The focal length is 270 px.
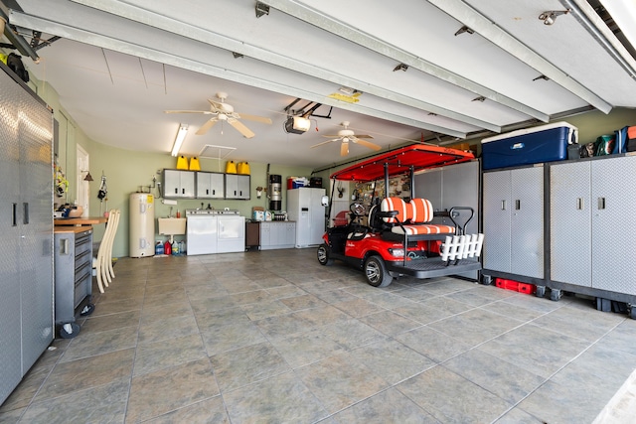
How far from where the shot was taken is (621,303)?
361cm

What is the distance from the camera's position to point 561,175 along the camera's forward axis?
4.07 m

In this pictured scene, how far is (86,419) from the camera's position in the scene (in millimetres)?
1612

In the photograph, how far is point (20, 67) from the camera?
2340 mm

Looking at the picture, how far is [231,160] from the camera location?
9.28 metres

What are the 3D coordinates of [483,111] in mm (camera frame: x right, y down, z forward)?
(2775, -1683, 4473)

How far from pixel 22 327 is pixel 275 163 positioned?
847 cm

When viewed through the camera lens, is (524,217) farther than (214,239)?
No

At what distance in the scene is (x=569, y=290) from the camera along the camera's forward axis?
395cm

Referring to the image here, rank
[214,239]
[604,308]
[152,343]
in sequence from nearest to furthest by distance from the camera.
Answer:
[152,343], [604,308], [214,239]

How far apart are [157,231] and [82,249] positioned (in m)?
5.33

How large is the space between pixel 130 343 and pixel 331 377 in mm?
2001

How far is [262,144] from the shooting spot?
7.09 metres

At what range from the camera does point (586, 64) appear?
2844mm

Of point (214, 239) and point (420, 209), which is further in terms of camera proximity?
point (214, 239)

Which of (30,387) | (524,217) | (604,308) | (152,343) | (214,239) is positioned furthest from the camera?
(214,239)

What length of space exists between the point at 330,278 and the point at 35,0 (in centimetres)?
498

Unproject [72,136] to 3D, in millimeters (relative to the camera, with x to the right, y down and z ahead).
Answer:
(-4727, -1451, 5125)

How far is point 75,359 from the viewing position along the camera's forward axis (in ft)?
7.54

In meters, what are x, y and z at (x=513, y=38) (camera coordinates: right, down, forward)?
(1.80, -1.60, 2.46)

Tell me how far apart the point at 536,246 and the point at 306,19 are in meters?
4.79

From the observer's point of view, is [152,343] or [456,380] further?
[152,343]

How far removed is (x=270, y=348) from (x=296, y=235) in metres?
7.36
